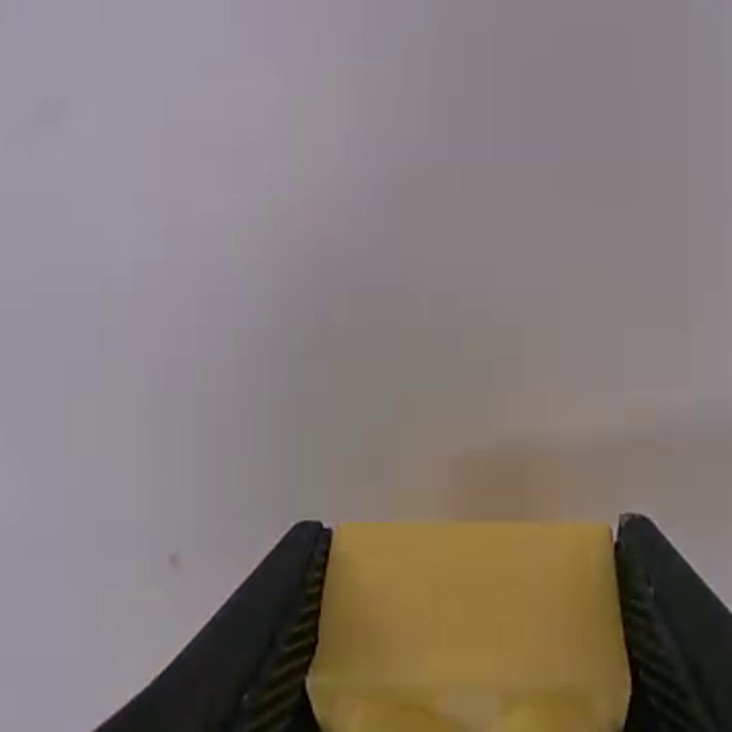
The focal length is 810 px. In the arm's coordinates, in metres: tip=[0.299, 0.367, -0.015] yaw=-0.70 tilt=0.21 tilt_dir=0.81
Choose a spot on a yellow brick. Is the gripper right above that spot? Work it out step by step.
Yellow brick: pixel (467, 607)
Where the gripper would land: (469, 564)
Gap right in the picture ≈ 0.000 m
Gap up in the picture ≈ 0.004 m
Picture right, in the arm's axes = (cos(yaw), sin(yaw)) = (cos(-0.70), sin(-0.70)) = (0.765, -0.644)
Picture up, in the arm's axes = (-sin(yaw), cos(yaw)) = (0.644, 0.765)
Move = gap right * picture right + gap up * picture up = 0.000 * (0.765, -0.644) + 0.004 * (0.644, 0.765) = (0.003, 0.003) m
Goal = tip + move = (0.299, 0.367) + (0.003, 0.003) = (0.302, 0.370) m
Length of the move = sqrt(0.003^2 + 0.003^2) = 0.004 m
Lined up (within 0.02 m)? 0.004 < 0.02, so yes
